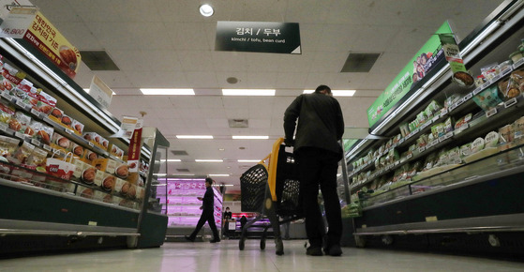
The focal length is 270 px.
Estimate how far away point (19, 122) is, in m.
2.258
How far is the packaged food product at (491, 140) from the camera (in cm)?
196.4
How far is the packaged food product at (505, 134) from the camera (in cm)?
185.4
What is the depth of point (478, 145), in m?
2.112
